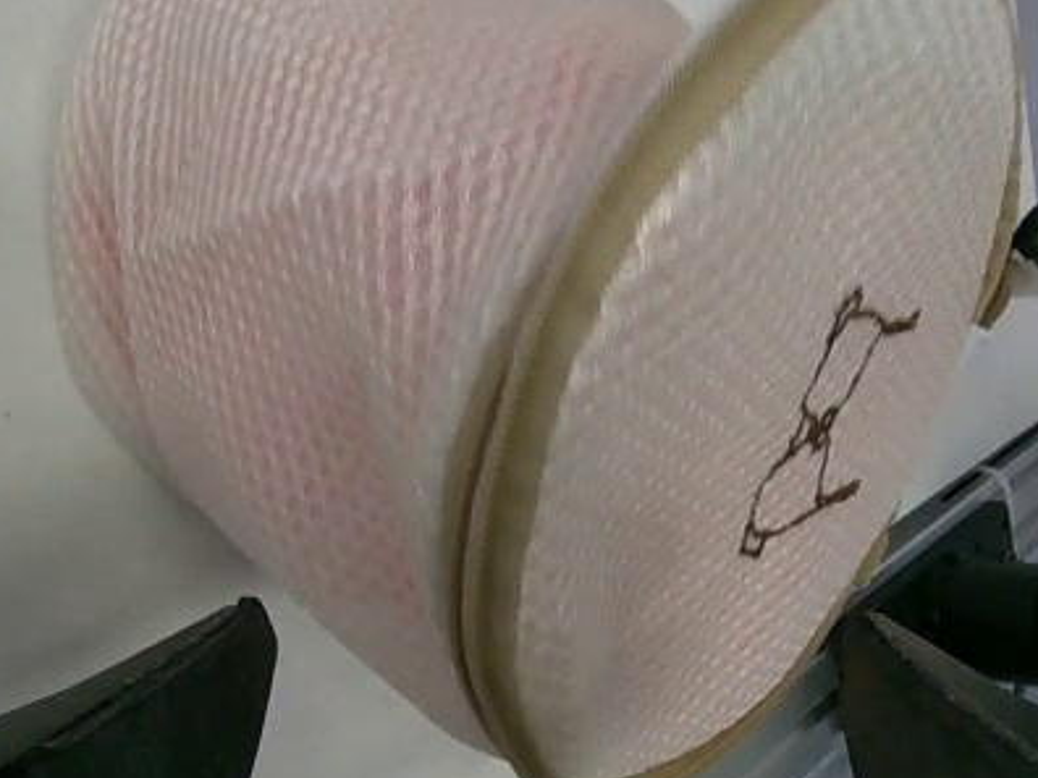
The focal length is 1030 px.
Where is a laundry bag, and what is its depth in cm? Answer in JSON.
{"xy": [536, 310], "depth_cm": 12.5}
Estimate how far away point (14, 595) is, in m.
0.225
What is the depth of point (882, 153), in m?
0.155
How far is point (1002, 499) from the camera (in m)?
0.612
